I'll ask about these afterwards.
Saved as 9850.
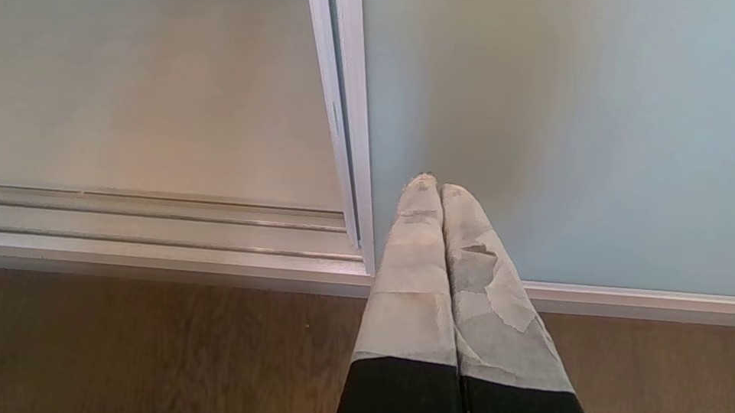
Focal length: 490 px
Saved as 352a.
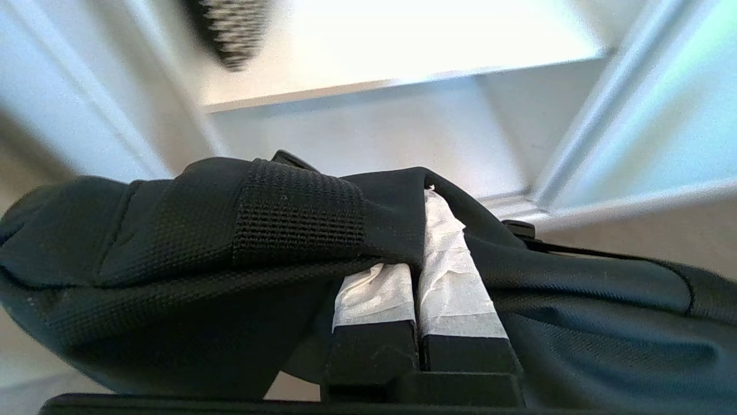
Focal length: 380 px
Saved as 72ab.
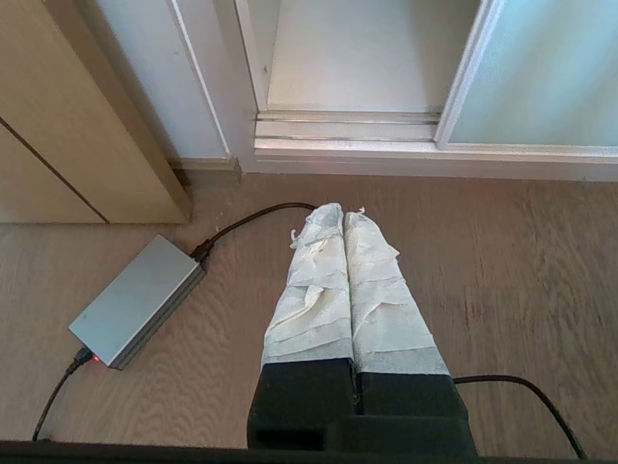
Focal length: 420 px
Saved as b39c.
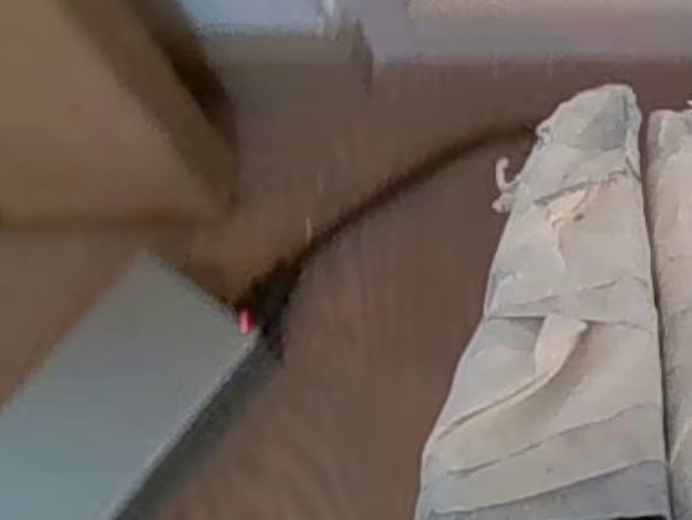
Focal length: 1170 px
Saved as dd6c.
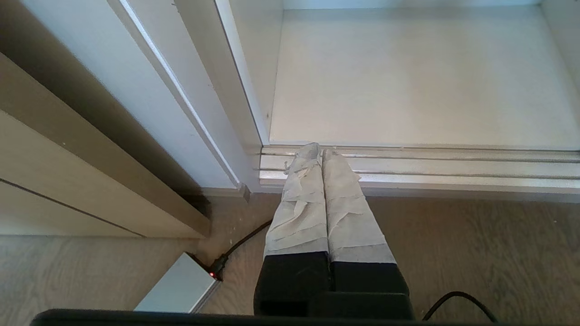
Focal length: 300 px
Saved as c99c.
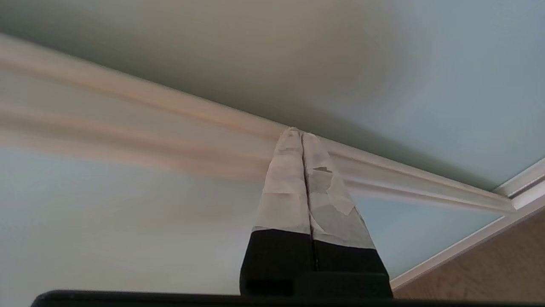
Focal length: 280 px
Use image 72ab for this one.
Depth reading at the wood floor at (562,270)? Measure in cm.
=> 75
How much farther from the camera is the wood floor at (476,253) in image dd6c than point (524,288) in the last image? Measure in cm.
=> 16
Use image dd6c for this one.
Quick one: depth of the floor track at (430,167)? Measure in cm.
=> 69
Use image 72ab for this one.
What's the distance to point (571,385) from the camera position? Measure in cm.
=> 67
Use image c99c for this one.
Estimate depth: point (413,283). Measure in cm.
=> 65
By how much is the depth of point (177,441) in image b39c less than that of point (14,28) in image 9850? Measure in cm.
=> 18
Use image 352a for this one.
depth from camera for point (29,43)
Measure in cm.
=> 35
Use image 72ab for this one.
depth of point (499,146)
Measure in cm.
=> 78
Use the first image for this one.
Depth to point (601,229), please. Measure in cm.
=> 49
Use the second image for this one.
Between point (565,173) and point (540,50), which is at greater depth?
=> point (565,173)
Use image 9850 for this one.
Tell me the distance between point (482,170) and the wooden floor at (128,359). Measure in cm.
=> 57
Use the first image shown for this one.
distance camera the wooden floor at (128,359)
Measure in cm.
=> 70
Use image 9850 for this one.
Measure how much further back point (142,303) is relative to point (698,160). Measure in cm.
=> 36
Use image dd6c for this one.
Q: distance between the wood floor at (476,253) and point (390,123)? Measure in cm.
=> 36
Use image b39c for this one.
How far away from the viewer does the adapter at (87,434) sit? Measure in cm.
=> 72
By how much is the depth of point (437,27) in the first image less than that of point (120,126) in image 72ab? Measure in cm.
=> 23
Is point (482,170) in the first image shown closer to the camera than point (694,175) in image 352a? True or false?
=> true
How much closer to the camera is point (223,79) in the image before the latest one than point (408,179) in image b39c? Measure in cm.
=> 35
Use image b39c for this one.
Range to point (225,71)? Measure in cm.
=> 82
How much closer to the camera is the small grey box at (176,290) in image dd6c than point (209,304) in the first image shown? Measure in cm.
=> 11
